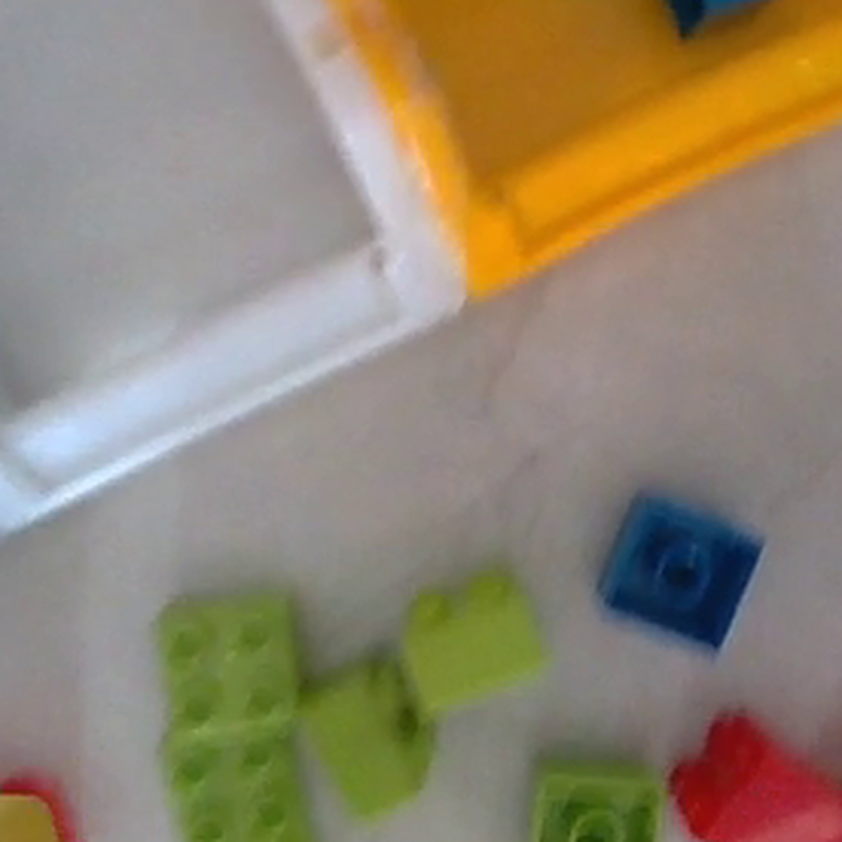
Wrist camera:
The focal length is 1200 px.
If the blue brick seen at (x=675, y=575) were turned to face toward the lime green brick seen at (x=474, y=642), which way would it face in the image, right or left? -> left
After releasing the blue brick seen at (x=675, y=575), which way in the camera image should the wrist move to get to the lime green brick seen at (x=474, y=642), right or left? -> left
